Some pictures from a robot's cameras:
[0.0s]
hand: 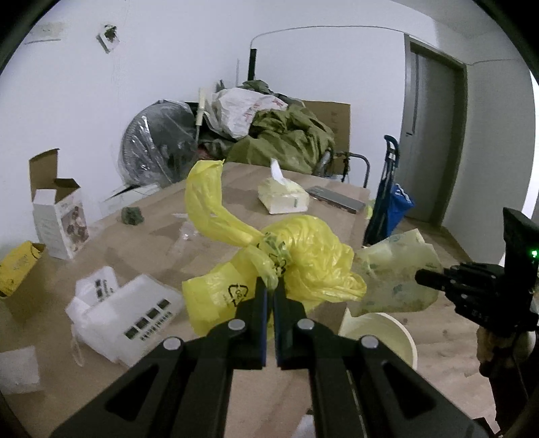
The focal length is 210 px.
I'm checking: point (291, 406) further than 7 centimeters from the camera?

Yes.

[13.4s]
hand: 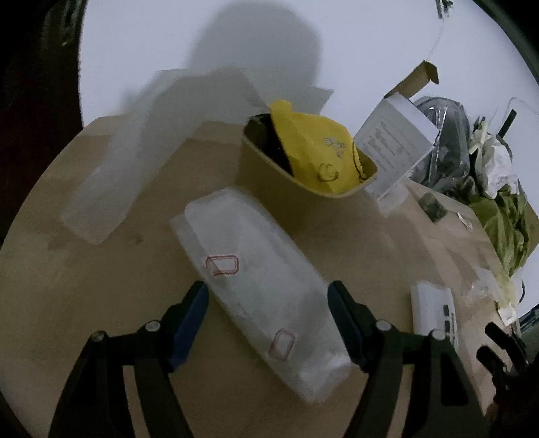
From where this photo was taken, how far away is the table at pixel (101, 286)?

10.6 centimeters.

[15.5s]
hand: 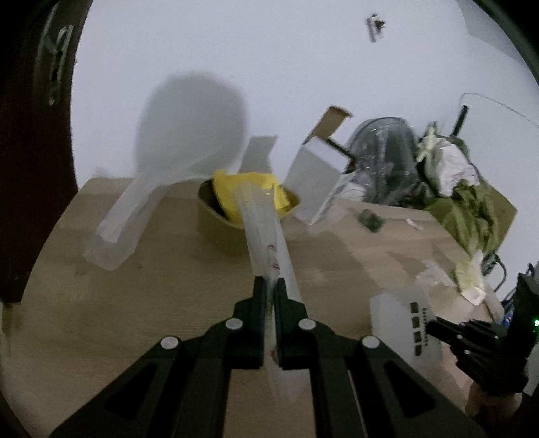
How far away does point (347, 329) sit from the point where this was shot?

22.9 centimeters.

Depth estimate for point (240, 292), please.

23.6 centimeters.

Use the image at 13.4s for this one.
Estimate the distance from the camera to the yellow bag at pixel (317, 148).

15.4 centimeters.

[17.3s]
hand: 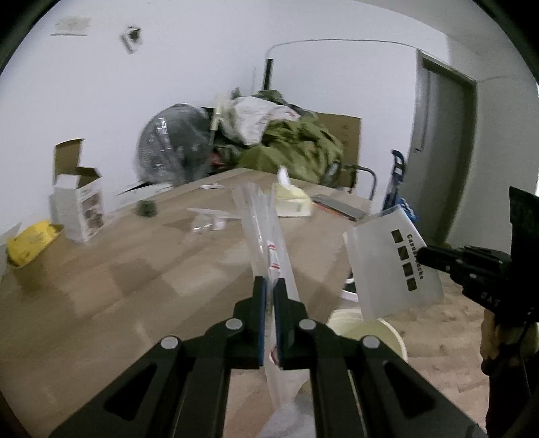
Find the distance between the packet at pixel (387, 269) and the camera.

19.1 centimeters.

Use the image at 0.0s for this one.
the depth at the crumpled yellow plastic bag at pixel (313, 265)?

13.2 centimeters.

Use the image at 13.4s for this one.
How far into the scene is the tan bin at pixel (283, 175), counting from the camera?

14.4 centimeters.

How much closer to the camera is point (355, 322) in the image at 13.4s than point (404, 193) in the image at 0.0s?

116.4 centimeters.

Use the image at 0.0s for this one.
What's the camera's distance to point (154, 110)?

65.6 centimeters.

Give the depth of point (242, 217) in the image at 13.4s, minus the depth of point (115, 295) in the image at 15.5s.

-3.2 centimeters.

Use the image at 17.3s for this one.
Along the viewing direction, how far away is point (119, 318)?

20.3 centimeters.

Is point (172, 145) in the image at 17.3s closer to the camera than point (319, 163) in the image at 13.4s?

No.

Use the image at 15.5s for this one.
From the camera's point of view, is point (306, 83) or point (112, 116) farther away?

Point (306, 83).

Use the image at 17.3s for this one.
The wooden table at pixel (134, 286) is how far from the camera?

25.9 centimeters.

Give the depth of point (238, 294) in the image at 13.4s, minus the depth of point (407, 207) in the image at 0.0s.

-103.9 centimeters.

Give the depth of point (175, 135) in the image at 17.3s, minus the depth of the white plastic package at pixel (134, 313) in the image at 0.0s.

56.5 centimeters.

